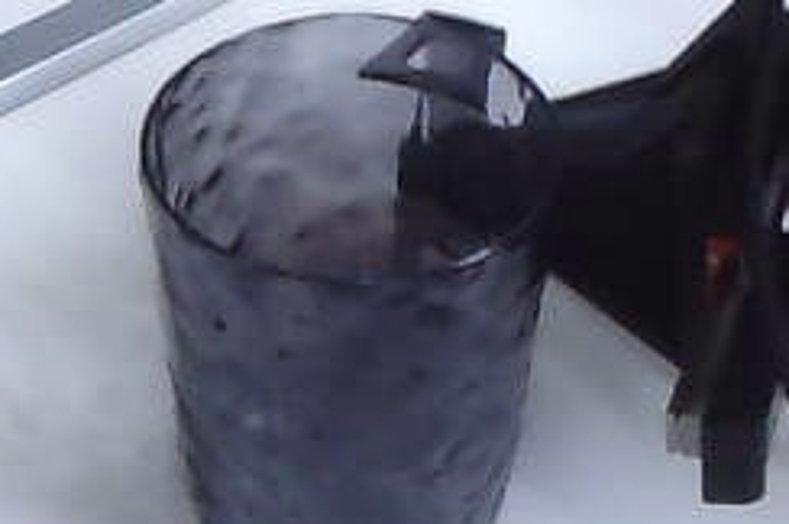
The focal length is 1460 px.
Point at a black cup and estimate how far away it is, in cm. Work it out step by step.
Pixel: (347, 169)
Opposite edges: (169, 308), (535, 308)
Span in the image = 535 - 169 = 366 px
Actual span ~ 6.5 cm
Depth = focal length * actual span / span in the image = 1460 * 6.5 / 366 = 25.9 cm
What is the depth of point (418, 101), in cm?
27.8
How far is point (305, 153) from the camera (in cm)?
28.0
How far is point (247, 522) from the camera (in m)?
0.295
